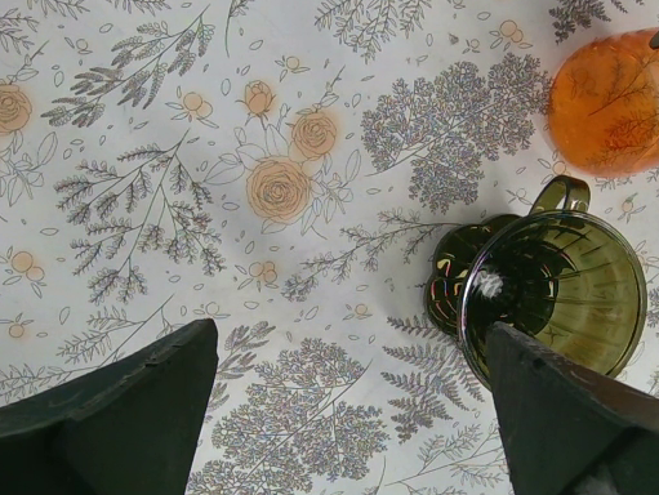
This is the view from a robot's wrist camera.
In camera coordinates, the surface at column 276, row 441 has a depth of 13.0 in.
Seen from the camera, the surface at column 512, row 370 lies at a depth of 4.7 in.
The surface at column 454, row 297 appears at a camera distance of 12.1 in.
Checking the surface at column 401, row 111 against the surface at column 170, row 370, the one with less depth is the surface at column 170, row 370.
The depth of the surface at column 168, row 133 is 12.1 in.
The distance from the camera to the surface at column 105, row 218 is 12.1 in.
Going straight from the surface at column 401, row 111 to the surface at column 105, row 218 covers 7.6 in.
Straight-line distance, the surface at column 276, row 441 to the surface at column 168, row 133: 8.2 in.
